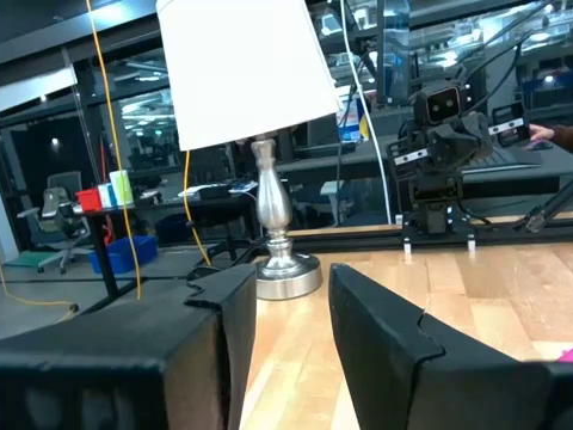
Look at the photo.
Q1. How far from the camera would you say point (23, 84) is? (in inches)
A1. ~153.2 in

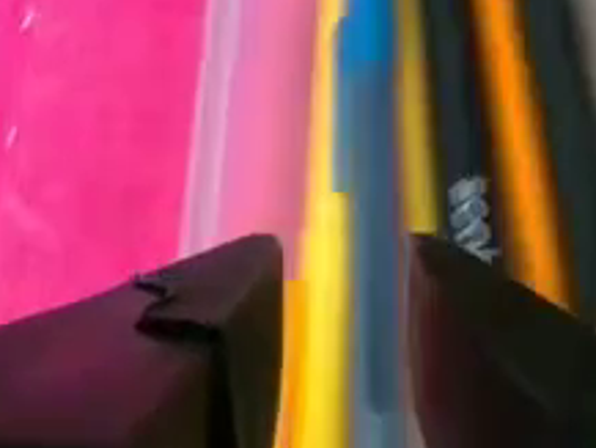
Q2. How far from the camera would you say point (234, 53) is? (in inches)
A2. ~6.2 in

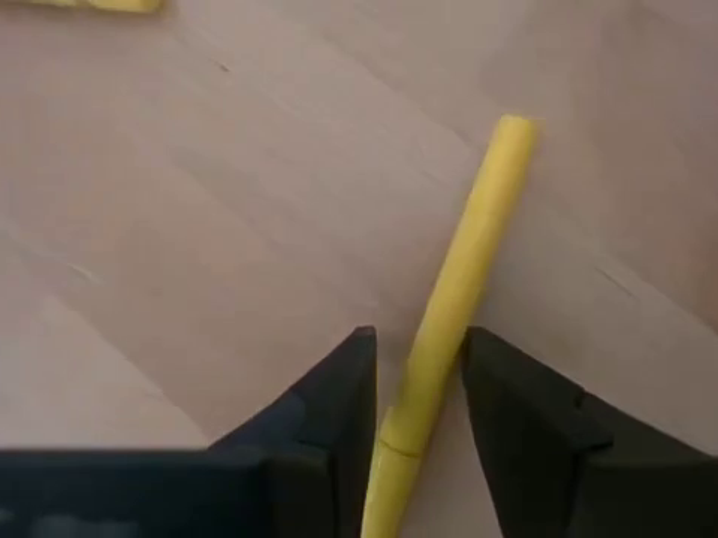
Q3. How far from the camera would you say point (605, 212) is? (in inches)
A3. ~4.0 in

